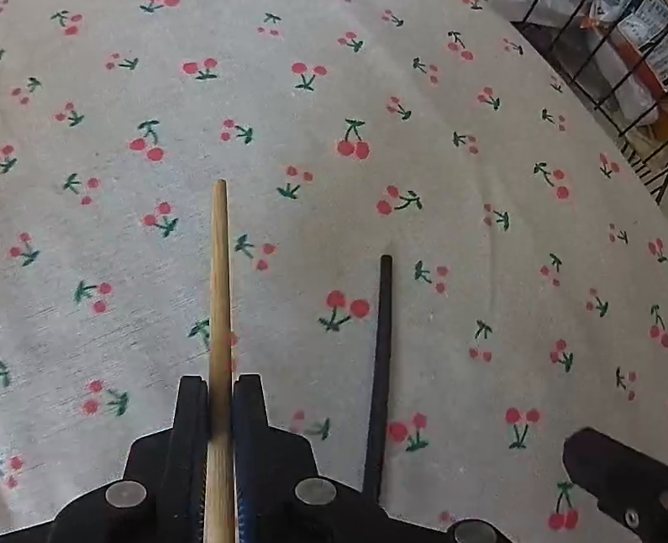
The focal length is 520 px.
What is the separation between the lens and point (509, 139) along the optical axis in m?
0.211

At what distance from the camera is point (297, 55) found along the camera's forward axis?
0.666 feet

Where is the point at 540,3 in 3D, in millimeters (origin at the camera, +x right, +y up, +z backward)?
(179, 210, -356)

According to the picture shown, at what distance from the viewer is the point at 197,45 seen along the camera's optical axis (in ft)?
0.636

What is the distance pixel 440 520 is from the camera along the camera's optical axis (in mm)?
149

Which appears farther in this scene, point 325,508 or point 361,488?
point 361,488

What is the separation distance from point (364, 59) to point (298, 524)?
19.1 cm

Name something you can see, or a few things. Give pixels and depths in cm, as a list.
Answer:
- light wooden chopstick (221, 282): 13.6 cm
- black chopstick (378, 366): 16.2 cm

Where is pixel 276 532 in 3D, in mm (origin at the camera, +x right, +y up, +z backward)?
(-7, -38, -68)

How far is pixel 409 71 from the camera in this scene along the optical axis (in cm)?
21.3

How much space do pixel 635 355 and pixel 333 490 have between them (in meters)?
0.168

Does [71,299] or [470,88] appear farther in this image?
[470,88]

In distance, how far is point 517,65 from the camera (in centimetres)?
23.2

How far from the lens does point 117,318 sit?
0.486 feet

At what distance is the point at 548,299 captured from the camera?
7.33 inches

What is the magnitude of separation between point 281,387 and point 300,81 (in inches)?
4.73

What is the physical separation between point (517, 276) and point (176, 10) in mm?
179

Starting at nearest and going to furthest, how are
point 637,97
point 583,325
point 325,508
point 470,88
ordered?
point 325,508, point 583,325, point 470,88, point 637,97
